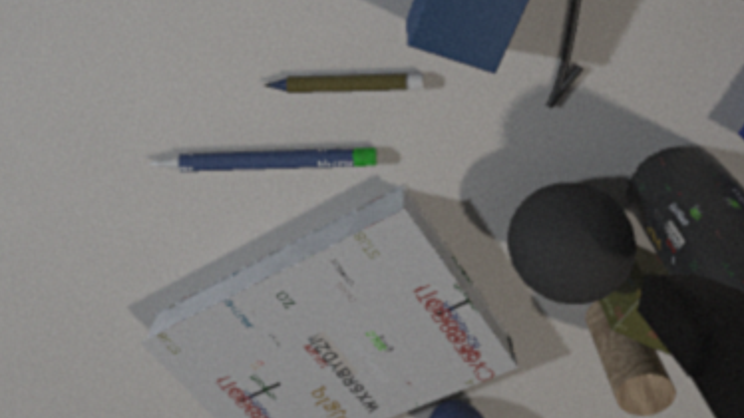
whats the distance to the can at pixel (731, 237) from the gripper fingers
26.7 centimetres

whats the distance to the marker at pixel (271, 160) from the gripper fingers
29.0 centimetres

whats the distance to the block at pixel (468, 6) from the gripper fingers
23.1 centimetres

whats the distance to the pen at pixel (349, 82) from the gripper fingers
27.0 centimetres

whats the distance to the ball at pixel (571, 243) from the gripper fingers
27.1 centimetres

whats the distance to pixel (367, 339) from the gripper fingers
33.8 centimetres

